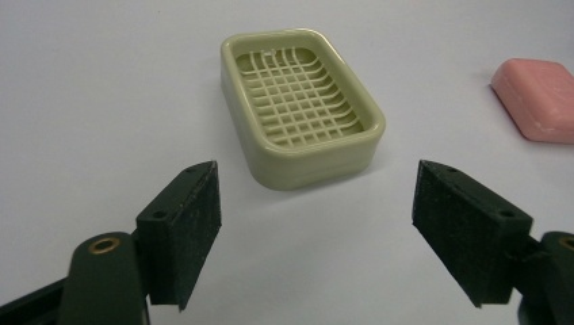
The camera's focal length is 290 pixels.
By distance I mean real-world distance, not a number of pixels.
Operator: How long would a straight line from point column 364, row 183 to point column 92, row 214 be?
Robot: 16.0cm
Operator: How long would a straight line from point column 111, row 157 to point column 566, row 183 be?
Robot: 31.0cm
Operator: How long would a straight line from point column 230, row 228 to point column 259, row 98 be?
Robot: 9.1cm
